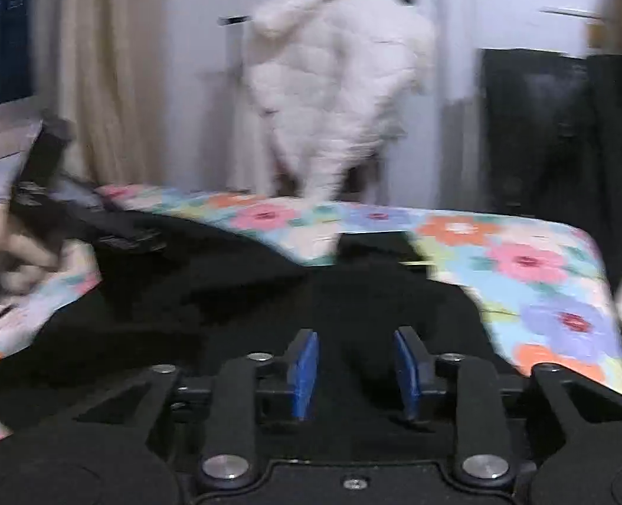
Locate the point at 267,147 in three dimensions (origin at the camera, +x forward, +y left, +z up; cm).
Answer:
(129.7, 13.6, 31.8)

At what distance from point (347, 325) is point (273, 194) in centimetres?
90.7

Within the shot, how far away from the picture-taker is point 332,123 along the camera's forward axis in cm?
109.5

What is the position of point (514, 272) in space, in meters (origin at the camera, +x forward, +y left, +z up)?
(0.657, -0.330, -0.035)

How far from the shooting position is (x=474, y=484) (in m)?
0.052

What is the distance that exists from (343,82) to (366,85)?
0.205 ft

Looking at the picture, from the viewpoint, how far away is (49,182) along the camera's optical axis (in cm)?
27.6

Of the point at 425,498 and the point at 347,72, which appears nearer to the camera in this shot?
the point at 425,498

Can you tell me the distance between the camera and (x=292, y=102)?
3.965 feet

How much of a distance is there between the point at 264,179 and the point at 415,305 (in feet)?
3.003

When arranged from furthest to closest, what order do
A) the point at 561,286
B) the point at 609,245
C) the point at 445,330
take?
the point at 609,245
the point at 561,286
the point at 445,330

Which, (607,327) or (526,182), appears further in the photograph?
(526,182)

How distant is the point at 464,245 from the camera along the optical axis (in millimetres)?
770

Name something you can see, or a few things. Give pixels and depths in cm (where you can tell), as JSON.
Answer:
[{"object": "black garment", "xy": [254, 286]}, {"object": "floral cover", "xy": [536, 268], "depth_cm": 66.3}, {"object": "white quilted jacket", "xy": [337, 85], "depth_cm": 110.0}]

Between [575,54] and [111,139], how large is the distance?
67.64 inches

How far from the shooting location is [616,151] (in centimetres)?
92.2

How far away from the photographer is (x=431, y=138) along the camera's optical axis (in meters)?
1.461

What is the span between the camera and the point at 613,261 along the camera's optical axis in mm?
949
